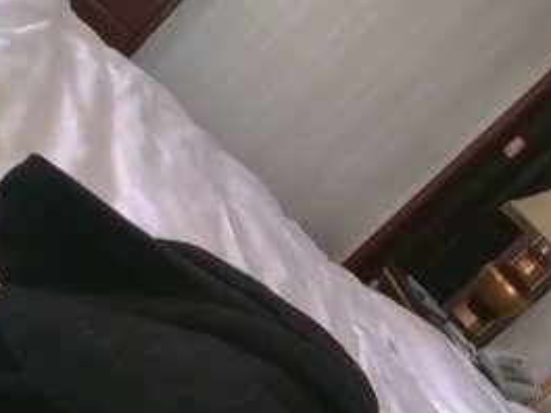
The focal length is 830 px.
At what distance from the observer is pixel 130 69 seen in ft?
4.99

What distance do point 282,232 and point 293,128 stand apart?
2.28m

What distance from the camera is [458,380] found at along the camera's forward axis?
5.344ft

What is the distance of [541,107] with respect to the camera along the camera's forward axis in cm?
388.2

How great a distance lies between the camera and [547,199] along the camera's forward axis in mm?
2806

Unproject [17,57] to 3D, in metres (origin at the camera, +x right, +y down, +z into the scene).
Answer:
(-0.304, -0.175, 0.990)

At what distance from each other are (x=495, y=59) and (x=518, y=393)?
1865 millimetres

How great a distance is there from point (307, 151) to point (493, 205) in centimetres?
94.1

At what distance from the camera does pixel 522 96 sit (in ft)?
12.92

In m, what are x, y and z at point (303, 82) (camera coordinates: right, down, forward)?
(0.125, -0.549, 3.745)

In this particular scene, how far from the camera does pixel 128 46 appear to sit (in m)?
3.05

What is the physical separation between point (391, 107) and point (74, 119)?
9.784ft

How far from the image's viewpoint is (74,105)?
1.08 meters

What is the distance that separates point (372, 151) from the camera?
394.3 cm

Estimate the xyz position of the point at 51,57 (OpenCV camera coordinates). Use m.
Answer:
(-0.308, -0.203, 1.150)

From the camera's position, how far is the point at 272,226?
1.54m
